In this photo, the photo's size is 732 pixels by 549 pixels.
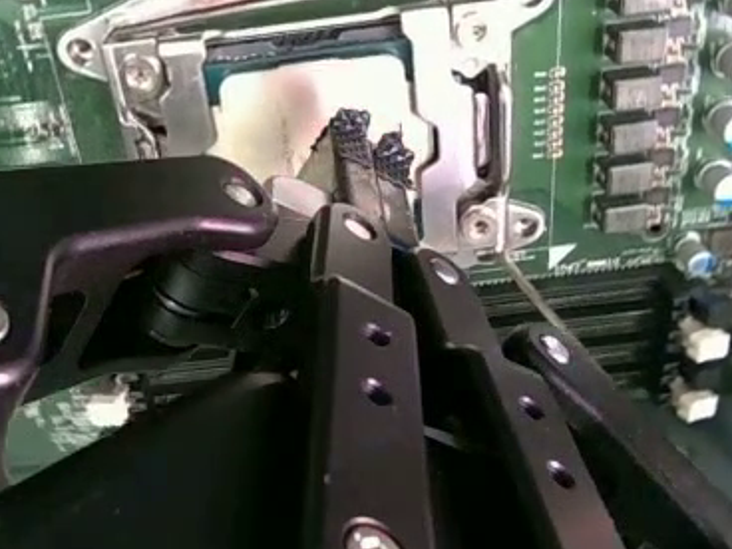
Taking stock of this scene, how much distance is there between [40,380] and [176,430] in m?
0.03

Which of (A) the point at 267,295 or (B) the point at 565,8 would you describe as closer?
(A) the point at 267,295

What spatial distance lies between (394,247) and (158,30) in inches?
2.76

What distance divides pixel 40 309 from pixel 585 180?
0.14m

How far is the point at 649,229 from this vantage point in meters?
0.20

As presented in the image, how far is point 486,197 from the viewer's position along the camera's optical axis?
18.3cm

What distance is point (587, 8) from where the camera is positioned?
0.541ft

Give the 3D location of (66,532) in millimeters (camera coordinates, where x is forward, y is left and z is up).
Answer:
(60, 23, -20)

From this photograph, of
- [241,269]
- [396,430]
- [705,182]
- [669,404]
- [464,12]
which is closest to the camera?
[396,430]

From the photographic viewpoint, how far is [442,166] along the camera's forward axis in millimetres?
173

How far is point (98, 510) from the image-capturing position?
63 mm

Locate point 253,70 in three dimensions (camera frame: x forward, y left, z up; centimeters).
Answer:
(15.7, 2.3, 4.1)

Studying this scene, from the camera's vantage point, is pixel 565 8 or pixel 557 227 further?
pixel 557 227

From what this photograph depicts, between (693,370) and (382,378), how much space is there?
140 millimetres

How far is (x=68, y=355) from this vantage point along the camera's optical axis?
0.311 feet

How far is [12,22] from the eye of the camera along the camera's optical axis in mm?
153

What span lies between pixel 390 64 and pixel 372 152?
0.060ft

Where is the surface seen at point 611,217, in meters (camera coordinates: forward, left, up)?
(0.186, -0.056, 0.013)

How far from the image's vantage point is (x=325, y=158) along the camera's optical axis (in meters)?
0.15

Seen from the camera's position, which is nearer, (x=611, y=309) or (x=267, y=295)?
(x=267, y=295)

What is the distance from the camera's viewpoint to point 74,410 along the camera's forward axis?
213 millimetres

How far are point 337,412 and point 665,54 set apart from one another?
12.5 centimetres

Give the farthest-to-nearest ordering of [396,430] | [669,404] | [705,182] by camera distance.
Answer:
[669,404], [705,182], [396,430]
